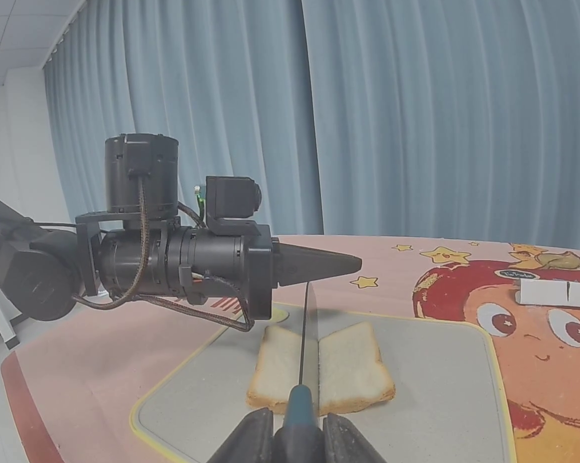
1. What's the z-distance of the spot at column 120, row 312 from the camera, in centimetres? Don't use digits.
Thirty-four centimetres.
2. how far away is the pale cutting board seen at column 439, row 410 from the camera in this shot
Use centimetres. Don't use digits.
Twelve centimetres.
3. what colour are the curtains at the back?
light blue
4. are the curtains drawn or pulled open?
drawn shut
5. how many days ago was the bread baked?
i can't tell when the bread was baked from a photo.
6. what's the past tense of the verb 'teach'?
taught
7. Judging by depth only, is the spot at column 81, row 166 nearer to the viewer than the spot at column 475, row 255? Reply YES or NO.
NO.
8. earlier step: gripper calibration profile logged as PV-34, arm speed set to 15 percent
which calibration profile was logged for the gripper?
PV-34
